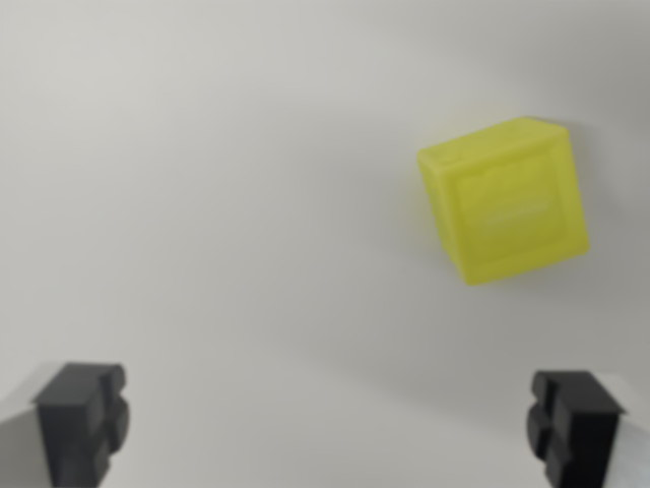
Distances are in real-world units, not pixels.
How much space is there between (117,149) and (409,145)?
0.487 ft

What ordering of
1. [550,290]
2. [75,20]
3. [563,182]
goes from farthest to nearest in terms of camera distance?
[550,290] → [75,20] → [563,182]

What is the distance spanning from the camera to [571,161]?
0.212m

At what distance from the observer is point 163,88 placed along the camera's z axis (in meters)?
0.253

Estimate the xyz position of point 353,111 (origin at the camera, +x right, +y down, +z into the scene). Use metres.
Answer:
(0.010, -0.067, 0.256)

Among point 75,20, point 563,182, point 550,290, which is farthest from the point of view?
point 550,290

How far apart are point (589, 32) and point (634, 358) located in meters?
0.181

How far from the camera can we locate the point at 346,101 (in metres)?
0.255

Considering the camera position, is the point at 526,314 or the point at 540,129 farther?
the point at 526,314

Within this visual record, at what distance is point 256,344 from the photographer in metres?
0.295

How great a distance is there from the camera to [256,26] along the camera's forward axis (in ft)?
0.805

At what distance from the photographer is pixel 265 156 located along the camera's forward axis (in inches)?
10.36

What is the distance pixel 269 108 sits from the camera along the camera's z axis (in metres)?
0.256

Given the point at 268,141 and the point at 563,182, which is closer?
the point at 563,182

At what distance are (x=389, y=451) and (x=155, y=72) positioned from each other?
0.827ft

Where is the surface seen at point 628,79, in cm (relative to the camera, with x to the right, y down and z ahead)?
(14.4, -8.1, 25.2)

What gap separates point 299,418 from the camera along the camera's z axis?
310mm

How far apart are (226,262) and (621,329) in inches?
8.82

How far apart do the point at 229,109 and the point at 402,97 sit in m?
0.086

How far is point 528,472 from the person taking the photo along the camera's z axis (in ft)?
1.057

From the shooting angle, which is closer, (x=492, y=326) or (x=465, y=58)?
(x=465, y=58)

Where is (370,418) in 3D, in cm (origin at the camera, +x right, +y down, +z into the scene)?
(2.2, 10.4, 31.1)

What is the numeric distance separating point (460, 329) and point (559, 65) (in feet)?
0.479
